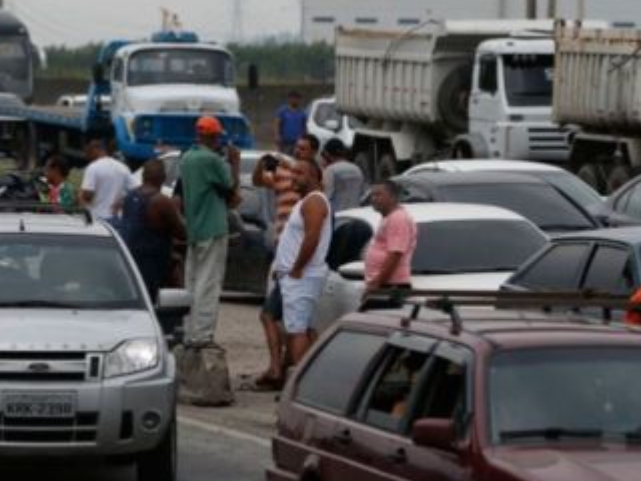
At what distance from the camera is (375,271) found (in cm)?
1930

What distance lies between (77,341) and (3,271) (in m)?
1.30

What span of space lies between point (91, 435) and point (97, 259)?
68.1 inches

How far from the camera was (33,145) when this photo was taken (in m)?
56.9

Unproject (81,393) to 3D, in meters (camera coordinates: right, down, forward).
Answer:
(-1.31, 0.84, 14.88)

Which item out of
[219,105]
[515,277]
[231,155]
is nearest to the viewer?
[515,277]

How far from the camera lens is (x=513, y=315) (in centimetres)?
1194

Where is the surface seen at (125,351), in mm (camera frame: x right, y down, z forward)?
(-1084, 617, 15134)

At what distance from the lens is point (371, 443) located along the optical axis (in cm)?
1152

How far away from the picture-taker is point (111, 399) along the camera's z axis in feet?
48.9

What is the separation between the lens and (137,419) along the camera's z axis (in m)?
15.0

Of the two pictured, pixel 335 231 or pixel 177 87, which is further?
pixel 177 87

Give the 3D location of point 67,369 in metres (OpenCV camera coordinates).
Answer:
(-1.39, 0.71, 14.92)

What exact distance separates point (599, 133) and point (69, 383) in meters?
25.6

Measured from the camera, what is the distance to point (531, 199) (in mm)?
25697

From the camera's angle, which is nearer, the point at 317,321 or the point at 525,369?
the point at 525,369

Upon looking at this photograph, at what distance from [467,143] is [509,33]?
3.23 metres

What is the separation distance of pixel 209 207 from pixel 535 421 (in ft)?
36.1

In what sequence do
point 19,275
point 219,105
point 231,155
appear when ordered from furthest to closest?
1. point 219,105
2. point 231,155
3. point 19,275

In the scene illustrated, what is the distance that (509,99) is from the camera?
1630 inches

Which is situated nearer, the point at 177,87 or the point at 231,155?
the point at 231,155

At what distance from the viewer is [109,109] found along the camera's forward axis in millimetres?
51081

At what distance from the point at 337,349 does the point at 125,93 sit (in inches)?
1426
